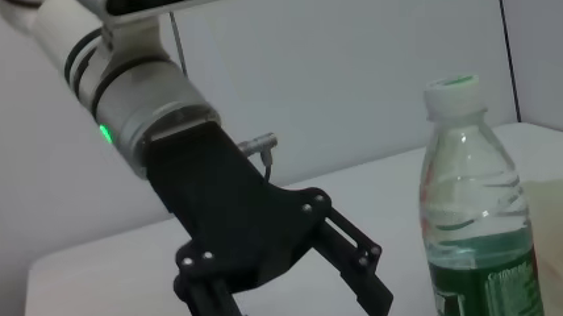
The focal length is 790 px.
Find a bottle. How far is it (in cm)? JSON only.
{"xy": [474, 211], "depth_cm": 41.4}
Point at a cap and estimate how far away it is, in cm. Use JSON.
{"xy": [454, 96], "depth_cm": 41.3}
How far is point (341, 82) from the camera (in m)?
0.956
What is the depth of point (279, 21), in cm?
92.2
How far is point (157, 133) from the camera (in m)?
0.441
